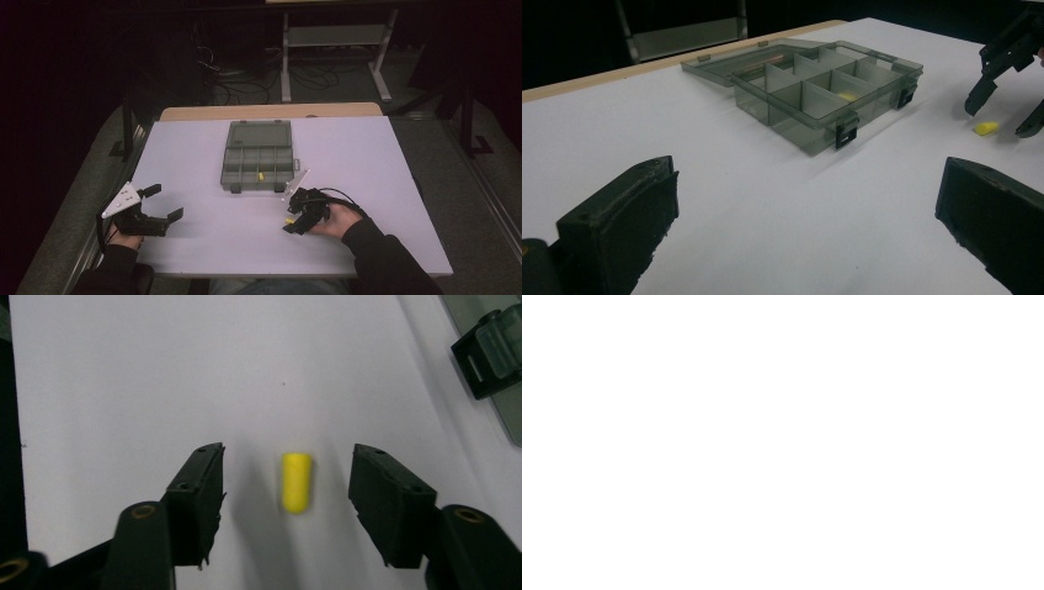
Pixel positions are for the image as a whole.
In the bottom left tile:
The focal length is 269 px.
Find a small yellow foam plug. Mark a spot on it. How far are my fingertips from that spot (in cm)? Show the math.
Where the fingertips would meet: at (281, 457), depth ≈ 11.2 cm
Small yellow foam plug: at (295, 482), depth ≈ 10.7 cm
Forward = object depth - fingertip depth = 10.7 - 11.2 = -0.5 cm
Right of the fingertips ≈ 0.5 cm
Down from the fingertips ≈ 1.0 cm
Straight-line distance = √(forward² + right² + down²) = √((-0.5)² + 0.5² + 1.0²) = 1.2 cm
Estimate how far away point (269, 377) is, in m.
0.129
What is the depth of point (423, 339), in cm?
12.7
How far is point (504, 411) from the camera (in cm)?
11.2
